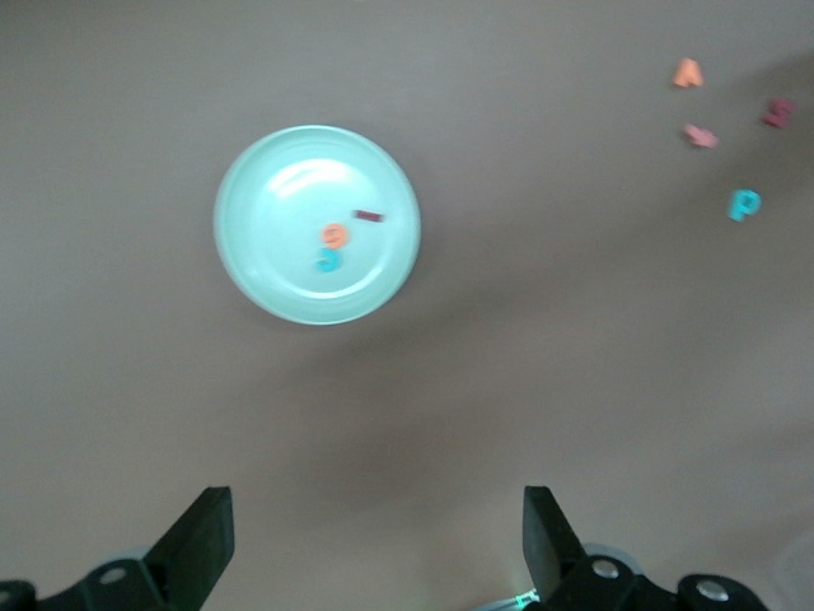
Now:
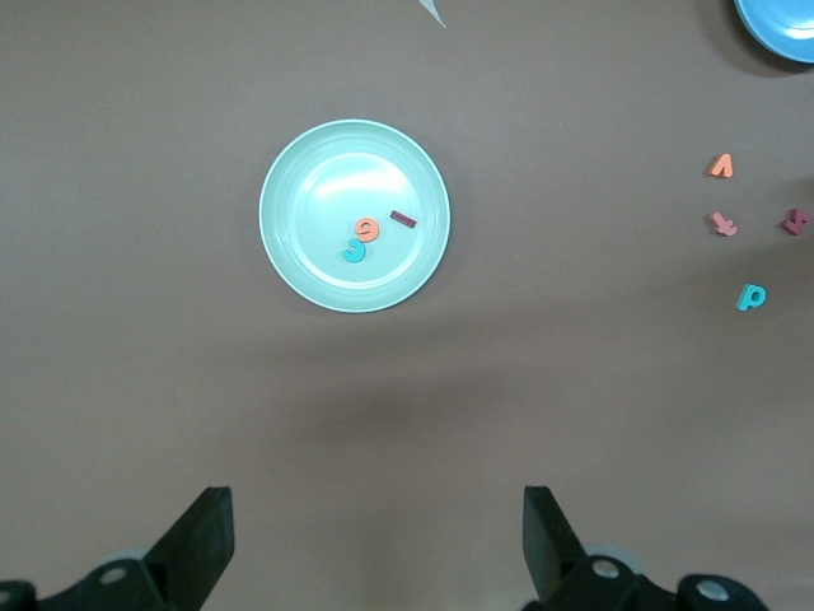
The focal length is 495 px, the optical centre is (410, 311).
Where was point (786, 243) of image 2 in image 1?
[771, 139]
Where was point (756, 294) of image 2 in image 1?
[748, 200]
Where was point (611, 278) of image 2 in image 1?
[594, 220]
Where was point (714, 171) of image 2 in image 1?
[679, 80]
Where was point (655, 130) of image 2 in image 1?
[608, 53]
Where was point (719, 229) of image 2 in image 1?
[696, 142]
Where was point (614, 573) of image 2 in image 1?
on the gripper
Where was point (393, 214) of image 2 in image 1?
[357, 213]
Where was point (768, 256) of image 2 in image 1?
[754, 156]
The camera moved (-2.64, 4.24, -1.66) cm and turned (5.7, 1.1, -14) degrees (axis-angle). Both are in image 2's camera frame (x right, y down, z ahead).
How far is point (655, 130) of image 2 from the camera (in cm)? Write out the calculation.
In image 1: (608, 53)
Lens distortion: small
Corrected for the turn = (608, 53) rotated by (-5.7, -1.1, 14) degrees = (637, 165)
Disparity in y = 165 - 130 = 35 px
Pixels from centre = 165 - 311 = -146 px
Depth = (focal length × move down - pixels from centre × move ahead) / disparity = (495 × 4.24 - (-146) × (-1.66)) / 35 = (2098.8 - 242.36) / 35 = 1856.44 / 35 = 53.0 cm
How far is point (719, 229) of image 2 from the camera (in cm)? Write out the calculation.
In image 1: (696, 142)
Lens distortion: small
Corrected for the turn = (696, 142) rotated by (-5.7, -1.1, 14) degrees = (703, 266)
Disparity in y = 266 - 229 = 37 px
Pixels from centre = 266 - 311 = -45 px
Depth = (focal length × move down - pixels from centre × move ahead) / disparity = (495 × 4.24 - (-45) × (-1.66)) / 37 = (2098.8 - 74.7) / 37 = 2024.1 / 37 = 54.7 cm
